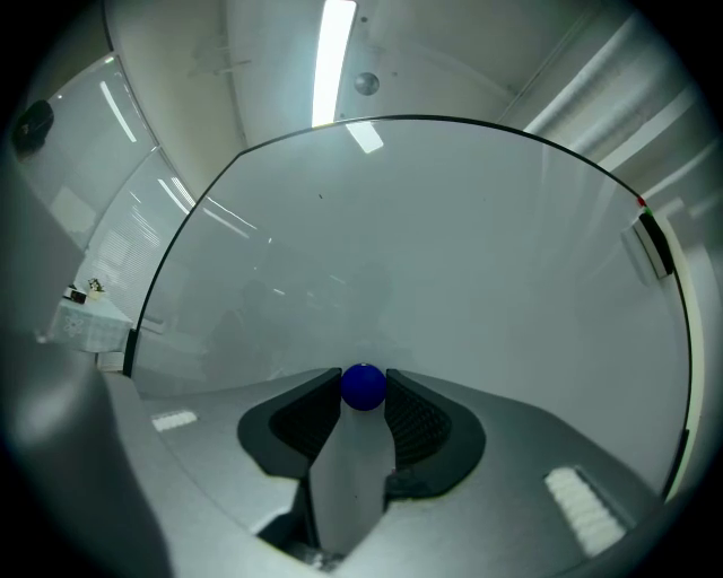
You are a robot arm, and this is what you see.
Kindly provide the distance between the spot at [244, 307] and the spot at [275, 207]. (in cm)
~13.9 cm

Need the farther of the spot at [244, 307] and the spot at [332, 164] from the camera.
the spot at [332, 164]

Kindly provide the distance between the spot at [295, 156] and the spot at [451, 145]. (in cm)
~26.5 cm

Camera-to-spot at [455, 313] range (cm)?
~11.3 cm

i need the depth for the spot at [295, 156]
(in cm)
~25.8 cm

quick q: the spot at [369, 281] under 7.4 cm from the cam? Reply YES or NO.
NO

